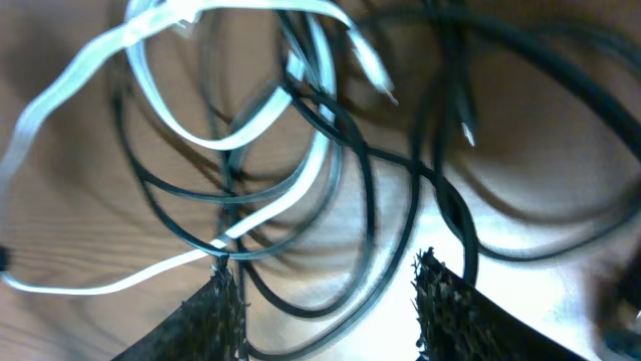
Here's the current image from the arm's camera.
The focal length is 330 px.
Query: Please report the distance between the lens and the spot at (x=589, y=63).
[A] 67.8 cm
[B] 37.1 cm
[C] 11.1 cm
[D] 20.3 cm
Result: C
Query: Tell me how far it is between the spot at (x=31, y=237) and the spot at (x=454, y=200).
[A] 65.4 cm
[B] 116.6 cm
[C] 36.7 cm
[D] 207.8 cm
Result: C
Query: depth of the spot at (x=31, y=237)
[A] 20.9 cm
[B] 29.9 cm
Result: B
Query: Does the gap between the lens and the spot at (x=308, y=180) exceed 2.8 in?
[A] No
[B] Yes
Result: B
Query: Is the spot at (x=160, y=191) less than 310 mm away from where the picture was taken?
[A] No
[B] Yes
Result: B
